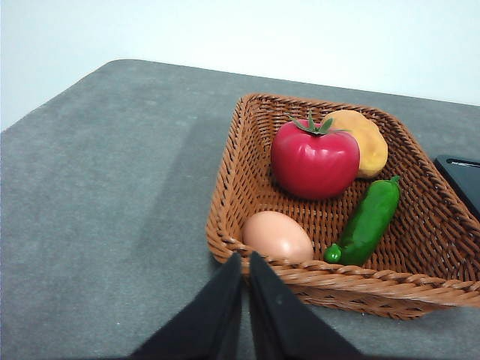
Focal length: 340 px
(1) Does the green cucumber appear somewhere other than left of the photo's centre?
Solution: Yes
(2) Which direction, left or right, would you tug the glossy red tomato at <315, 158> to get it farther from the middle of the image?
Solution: Right
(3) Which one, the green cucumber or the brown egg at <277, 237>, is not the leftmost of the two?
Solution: The green cucumber
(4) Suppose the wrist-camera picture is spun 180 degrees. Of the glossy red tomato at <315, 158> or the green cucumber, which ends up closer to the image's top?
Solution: The green cucumber
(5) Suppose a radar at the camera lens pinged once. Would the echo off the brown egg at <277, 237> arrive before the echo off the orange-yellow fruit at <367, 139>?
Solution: Yes
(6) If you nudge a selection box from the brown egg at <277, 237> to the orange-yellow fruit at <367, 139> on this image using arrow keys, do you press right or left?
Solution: Right
